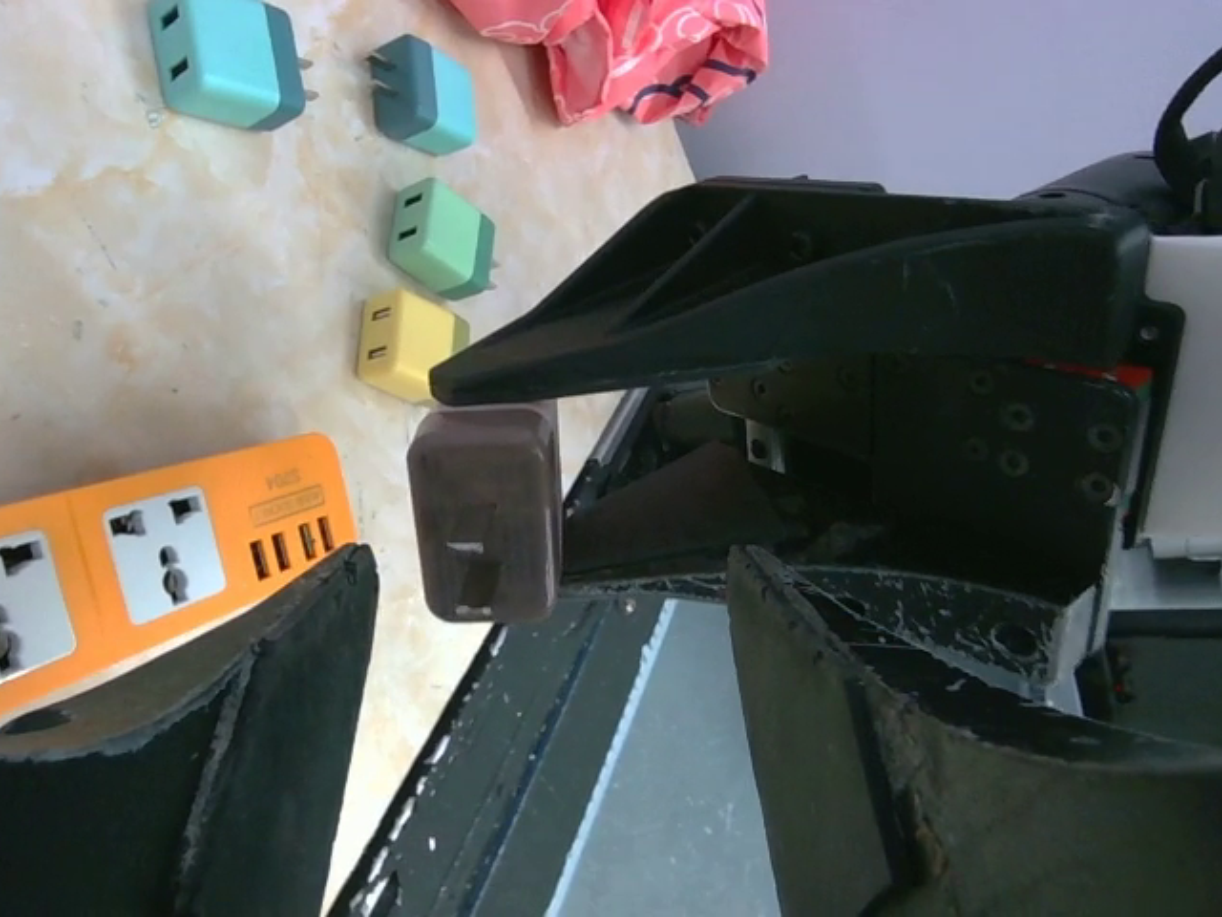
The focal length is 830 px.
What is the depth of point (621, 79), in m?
0.527
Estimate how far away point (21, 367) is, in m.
0.245
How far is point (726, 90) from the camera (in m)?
0.581
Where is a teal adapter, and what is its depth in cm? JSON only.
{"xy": [230, 65], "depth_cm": 28.8}
